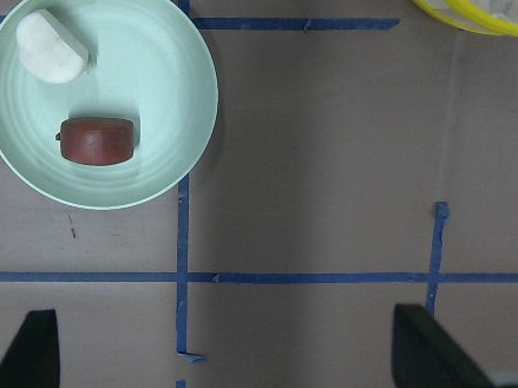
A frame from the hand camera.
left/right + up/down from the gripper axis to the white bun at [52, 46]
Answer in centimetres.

12.0 cm left and 9.0 cm up

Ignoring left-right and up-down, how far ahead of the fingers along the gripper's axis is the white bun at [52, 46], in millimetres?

305 mm

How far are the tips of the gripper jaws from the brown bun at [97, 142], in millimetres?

313 mm

